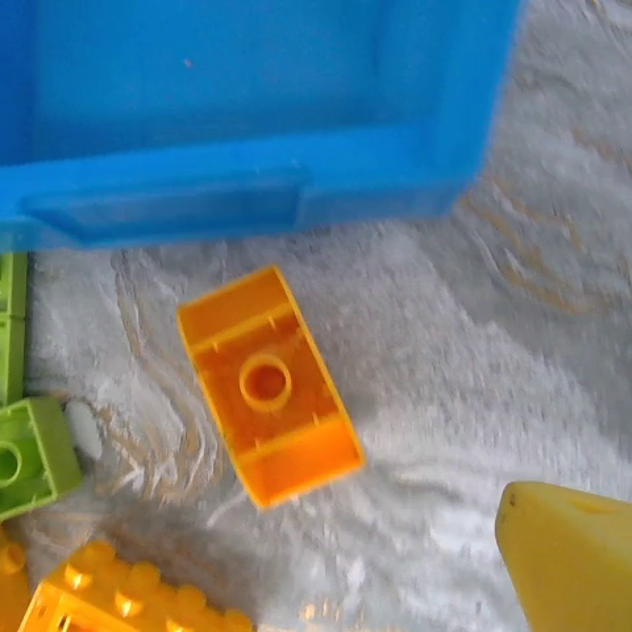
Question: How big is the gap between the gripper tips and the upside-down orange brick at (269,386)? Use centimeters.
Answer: 5.0 cm

